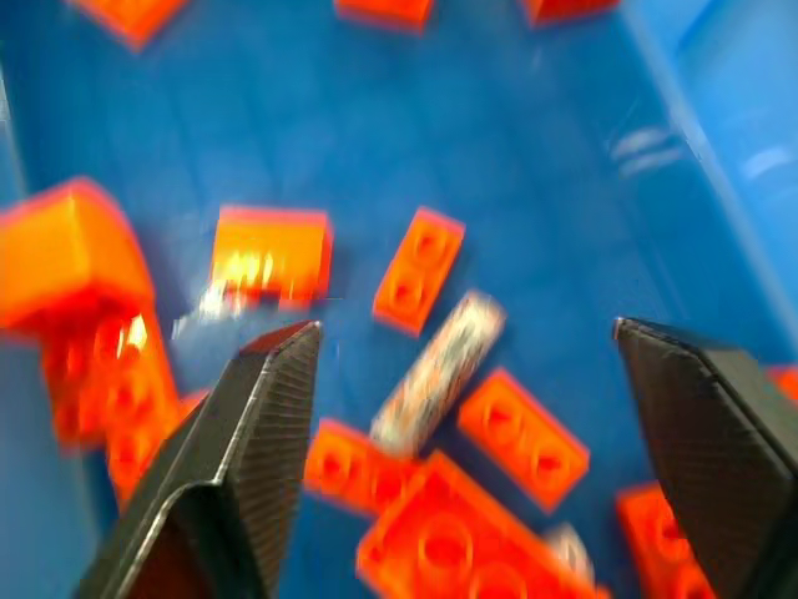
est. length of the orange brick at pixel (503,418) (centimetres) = 3.5
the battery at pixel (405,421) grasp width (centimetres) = 1.4
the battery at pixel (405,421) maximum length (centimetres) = 5.5
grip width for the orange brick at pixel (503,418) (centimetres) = 1.9
